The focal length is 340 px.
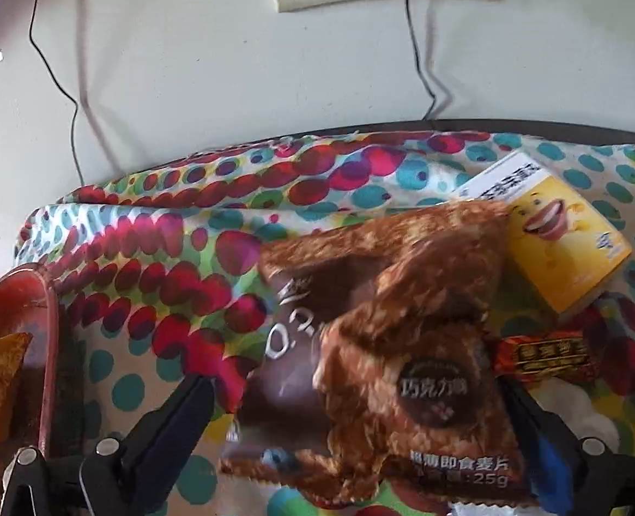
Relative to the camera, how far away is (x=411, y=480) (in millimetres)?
68

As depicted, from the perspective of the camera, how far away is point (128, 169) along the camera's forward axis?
35.9 cm

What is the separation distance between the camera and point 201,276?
203 millimetres

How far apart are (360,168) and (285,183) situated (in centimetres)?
5.7

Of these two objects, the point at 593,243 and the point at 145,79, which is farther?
the point at 145,79

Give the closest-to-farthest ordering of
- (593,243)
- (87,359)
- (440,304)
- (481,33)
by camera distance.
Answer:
(440,304) → (593,243) → (87,359) → (481,33)

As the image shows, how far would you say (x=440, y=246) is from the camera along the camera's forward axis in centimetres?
9.7

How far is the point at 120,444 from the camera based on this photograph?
0.207 ft

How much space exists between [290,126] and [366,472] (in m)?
0.298

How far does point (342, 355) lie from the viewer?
0.261ft

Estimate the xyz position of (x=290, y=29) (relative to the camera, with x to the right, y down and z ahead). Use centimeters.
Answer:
(-2.7, -19.0, 23.1)

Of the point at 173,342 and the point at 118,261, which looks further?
the point at 118,261

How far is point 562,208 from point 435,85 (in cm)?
18.2

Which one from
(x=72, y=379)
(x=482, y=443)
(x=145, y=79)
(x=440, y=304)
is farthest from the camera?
(x=145, y=79)

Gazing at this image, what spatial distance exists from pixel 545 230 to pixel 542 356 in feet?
0.187

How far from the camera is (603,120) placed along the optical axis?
223 millimetres

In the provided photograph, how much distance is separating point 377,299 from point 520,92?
27.6 cm

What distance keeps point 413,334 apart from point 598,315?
11.7 cm

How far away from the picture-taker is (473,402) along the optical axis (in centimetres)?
6.9

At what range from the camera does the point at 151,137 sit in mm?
324

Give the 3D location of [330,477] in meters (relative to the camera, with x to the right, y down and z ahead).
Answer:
(0.002, 0.055, 0.071)

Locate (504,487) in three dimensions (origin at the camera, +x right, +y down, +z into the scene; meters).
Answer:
(0.045, 0.057, 0.059)

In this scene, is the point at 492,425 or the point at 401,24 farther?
the point at 401,24
